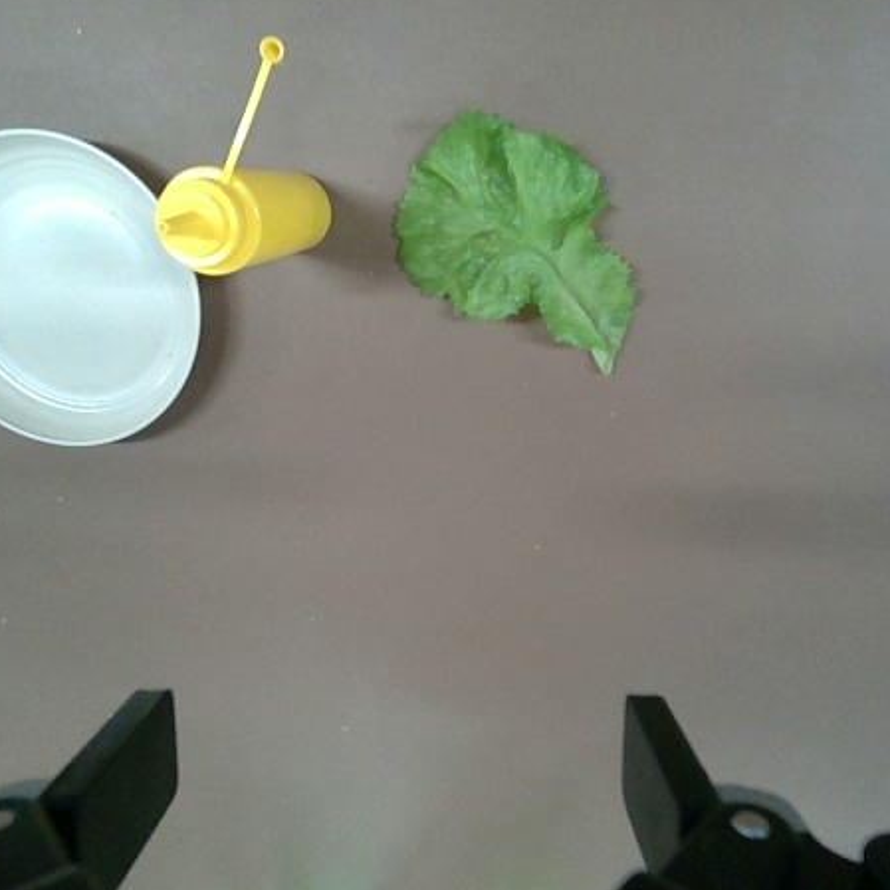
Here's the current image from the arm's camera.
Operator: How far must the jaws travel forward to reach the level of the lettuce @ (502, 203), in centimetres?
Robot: 29.7
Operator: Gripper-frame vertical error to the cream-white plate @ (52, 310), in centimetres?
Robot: 10.1 up
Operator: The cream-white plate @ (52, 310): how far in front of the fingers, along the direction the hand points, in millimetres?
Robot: 357
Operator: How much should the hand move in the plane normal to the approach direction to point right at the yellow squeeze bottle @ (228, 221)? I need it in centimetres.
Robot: 8.6 to the left; 13.1 up
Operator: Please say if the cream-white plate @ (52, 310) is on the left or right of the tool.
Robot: left
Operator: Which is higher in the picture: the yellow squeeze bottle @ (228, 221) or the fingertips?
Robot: The yellow squeeze bottle @ (228, 221)
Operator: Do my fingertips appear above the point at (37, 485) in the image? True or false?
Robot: False
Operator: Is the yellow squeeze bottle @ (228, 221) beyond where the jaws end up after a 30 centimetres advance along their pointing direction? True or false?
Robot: False
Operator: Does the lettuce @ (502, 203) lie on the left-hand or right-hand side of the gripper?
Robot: right
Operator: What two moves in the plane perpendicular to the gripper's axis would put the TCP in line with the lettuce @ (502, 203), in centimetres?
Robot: 4.0 to the right; 15.9 up
